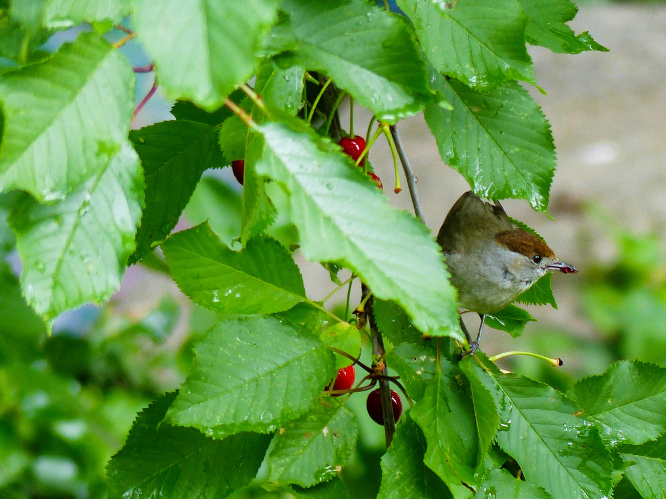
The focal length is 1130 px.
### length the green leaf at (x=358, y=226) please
10.4 cm.

